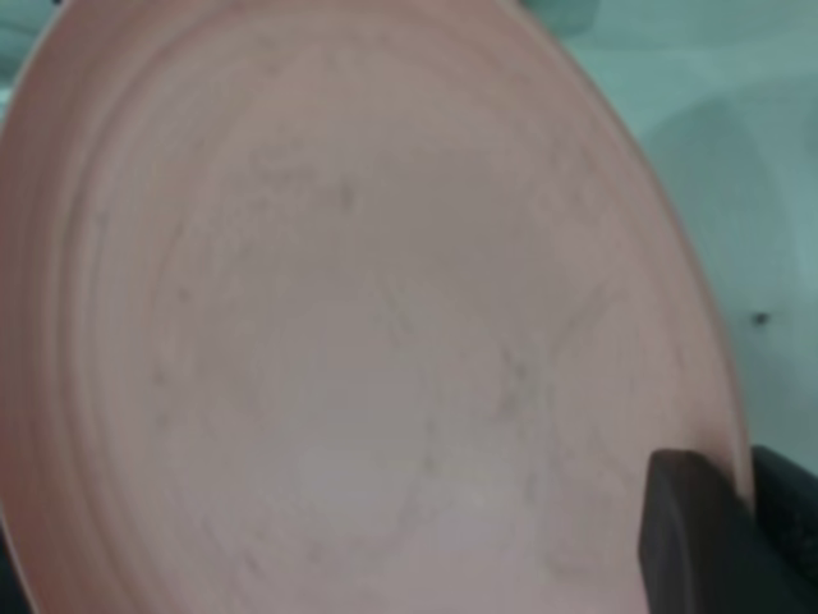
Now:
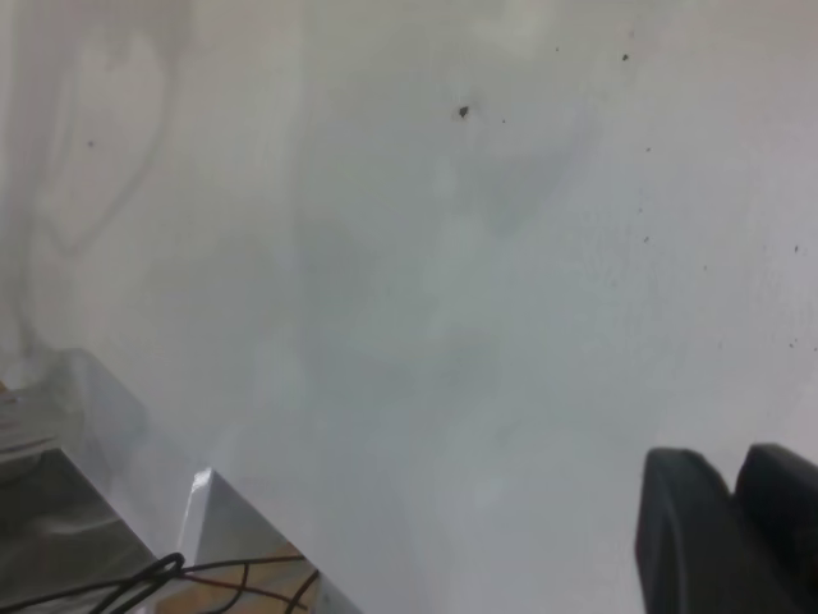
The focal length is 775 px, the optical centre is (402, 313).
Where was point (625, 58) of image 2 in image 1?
out of view
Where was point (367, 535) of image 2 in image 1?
out of view
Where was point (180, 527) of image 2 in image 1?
out of view
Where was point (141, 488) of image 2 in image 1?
out of view
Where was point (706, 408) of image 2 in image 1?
out of view
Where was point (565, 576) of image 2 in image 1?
out of view
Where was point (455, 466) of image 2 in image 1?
out of view
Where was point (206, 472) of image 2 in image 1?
out of view
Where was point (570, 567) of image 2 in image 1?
out of view
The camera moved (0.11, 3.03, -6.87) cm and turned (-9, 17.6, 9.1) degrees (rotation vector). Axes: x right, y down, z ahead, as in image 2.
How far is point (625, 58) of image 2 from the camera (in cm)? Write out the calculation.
Same point in image 1: out of view, so can't triangulate
Estimated depth ~ 25.9 cm
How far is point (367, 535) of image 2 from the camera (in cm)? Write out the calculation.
Same point in image 1: out of view, so can't triangulate
Estimated depth ~ 36.8 cm
